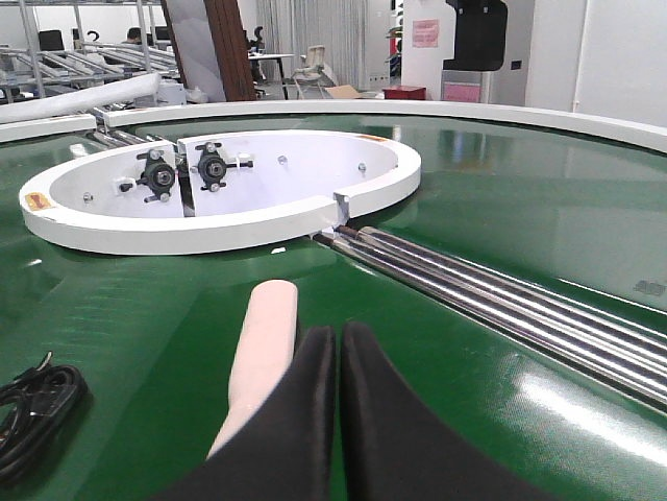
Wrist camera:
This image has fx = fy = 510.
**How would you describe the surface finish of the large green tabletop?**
Smooth and glossy

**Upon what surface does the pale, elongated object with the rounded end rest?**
On the green tabletop

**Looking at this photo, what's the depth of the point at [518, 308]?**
48.4 cm

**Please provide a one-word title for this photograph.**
Workshop

